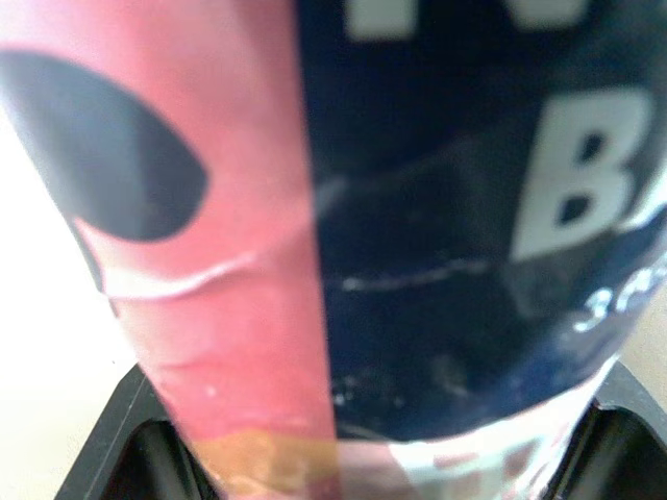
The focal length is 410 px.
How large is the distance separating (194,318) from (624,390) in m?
0.065

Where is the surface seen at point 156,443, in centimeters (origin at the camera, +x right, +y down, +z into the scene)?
(-2.8, 3.0, 6.4)

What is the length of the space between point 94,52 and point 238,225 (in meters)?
0.023

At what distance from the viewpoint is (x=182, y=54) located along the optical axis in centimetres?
4.1

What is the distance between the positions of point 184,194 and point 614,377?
7.0 cm

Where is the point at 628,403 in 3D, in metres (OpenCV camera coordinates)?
(0.044, 0.023, 0.061)

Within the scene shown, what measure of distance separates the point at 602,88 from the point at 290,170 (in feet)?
0.117

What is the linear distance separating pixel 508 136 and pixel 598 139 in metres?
0.012

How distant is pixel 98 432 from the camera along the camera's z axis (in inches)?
2.38

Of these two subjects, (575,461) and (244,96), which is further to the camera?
(575,461)

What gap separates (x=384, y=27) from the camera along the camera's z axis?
3.9cm

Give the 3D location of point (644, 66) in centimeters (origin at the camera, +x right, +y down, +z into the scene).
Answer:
(3.3, -2.0, 4.4)

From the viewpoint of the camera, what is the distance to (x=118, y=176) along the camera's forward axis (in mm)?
47

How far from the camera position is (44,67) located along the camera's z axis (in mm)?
43

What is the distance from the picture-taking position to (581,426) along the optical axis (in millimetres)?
64

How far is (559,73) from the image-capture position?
0.141 feet

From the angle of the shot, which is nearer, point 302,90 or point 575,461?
point 302,90

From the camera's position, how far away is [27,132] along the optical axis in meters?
0.049

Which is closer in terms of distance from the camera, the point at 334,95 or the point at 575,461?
the point at 334,95

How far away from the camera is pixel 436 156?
44 millimetres
